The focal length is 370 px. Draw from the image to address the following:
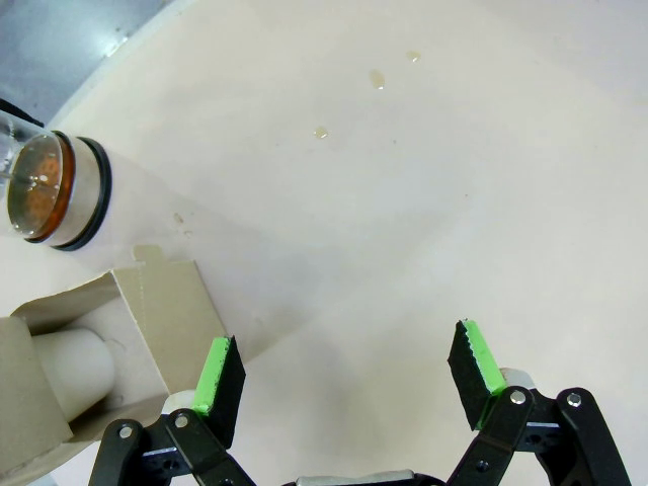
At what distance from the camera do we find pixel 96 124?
271mm

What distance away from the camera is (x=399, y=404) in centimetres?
22.6

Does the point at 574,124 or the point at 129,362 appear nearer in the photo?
the point at 574,124

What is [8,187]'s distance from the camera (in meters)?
0.182

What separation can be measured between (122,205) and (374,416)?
0.247m

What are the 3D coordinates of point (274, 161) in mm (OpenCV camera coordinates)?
(-33, -60, 246)

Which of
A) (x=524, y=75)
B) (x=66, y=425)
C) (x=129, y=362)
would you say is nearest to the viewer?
(x=66, y=425)

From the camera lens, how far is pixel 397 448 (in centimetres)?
22.4

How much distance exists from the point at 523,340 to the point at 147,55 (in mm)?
375

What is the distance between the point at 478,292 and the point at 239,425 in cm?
19.1

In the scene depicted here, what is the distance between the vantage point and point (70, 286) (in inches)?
10.52

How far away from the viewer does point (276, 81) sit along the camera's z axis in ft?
0.816

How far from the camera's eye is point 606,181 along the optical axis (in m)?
0.211

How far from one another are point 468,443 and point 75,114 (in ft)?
1.412

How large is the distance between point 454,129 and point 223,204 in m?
0.167

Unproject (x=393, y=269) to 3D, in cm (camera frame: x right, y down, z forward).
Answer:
(4.4, 1.4, 23.1)

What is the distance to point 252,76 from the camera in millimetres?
251

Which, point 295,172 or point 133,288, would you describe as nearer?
point 133,288

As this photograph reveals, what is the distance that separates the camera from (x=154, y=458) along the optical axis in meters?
0.083

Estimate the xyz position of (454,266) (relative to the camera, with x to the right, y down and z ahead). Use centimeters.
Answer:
(8.4, 1.2, 22.6)

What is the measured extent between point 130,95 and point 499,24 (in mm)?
310

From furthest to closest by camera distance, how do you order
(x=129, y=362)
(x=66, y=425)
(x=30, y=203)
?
1. (x=129, y=362)
2. (x=30, y=203)
3. (x=66, y=425)

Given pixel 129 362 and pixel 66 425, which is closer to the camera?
pixel 66 425
